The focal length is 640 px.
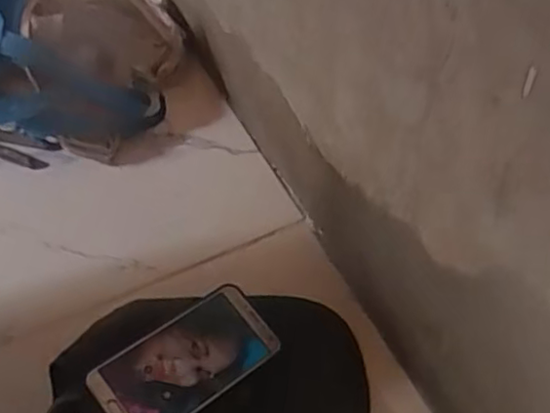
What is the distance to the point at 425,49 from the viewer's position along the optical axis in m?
0.323

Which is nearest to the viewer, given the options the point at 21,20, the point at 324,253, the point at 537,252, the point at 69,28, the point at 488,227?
the point at 537,252

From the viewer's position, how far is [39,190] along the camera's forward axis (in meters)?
0.714

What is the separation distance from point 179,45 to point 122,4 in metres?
0.084

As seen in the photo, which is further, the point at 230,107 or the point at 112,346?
the point at 230,107

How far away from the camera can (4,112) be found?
674 millimetres

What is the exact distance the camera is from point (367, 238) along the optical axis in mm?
496

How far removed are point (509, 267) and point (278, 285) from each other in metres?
0.311

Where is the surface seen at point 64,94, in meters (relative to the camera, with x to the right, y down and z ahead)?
(-0.222, -0.118, 0.693)

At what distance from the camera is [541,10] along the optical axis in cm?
23.5

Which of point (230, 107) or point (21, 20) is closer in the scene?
point (21, 20)

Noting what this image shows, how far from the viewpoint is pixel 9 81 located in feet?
2.203

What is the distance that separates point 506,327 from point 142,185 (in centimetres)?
46.1

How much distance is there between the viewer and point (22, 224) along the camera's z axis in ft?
2.248

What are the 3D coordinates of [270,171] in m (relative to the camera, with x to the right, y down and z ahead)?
(-0.005, -0.039, 0.710)

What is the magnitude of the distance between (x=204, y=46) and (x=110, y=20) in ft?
0.379

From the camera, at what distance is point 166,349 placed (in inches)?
20.26

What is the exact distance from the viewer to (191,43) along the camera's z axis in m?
0.835

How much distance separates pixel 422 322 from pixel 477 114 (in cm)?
21.0

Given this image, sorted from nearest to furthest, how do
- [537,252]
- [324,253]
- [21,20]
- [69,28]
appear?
[537,252] < [324,253] < [21,20] < [69,28]

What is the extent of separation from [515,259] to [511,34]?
4.51 inches

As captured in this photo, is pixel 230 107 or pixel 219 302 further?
pixel 230 107

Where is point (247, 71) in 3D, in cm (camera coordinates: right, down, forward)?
(-2.8, -13.7, 66.3)
